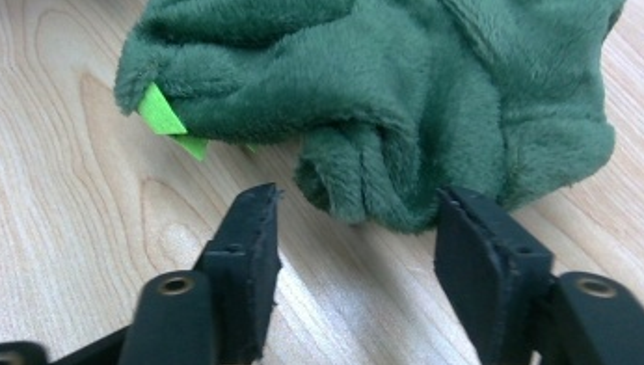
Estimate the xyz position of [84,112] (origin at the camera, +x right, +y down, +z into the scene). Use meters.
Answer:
(-0.090, -0.027, 0.153)

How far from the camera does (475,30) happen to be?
0.11 m

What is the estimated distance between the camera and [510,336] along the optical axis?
7.2 centimetres

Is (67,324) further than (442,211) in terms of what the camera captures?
Yes

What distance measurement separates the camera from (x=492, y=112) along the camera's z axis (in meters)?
0.11

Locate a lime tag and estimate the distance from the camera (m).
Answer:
[164, 118], 0.109 m

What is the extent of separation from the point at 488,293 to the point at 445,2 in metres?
0.08

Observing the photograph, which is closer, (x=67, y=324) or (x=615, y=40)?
(x=67, y=324)

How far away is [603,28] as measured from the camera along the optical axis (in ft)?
0.38

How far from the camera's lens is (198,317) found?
0.06 m

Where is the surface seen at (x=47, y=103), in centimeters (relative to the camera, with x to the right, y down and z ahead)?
(-10.5, -3.0, 15.4)

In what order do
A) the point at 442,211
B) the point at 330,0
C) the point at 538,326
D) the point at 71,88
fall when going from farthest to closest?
the point at 71,88
the point at 330,0
the point at 442,211
the point at 538,326

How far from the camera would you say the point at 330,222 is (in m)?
0.14

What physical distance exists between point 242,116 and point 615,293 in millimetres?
84

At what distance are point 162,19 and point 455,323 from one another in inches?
4.96

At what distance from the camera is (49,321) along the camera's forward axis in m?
0.12

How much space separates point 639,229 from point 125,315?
182 mm

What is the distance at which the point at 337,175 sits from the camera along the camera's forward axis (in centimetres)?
9.6
